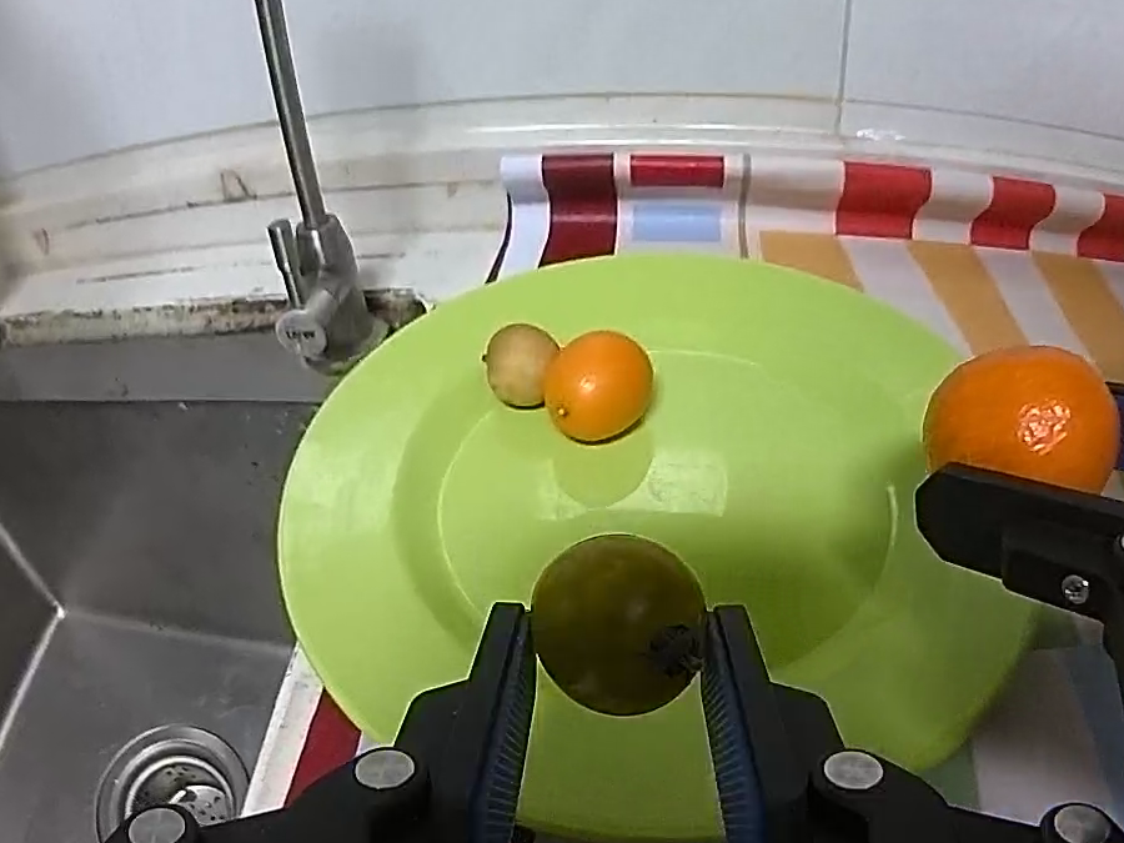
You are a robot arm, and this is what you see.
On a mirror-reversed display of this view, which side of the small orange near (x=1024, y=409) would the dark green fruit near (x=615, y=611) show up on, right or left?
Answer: right
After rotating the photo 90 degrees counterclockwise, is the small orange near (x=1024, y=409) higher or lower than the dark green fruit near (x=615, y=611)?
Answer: higher
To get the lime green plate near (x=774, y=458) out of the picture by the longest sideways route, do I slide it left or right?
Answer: left
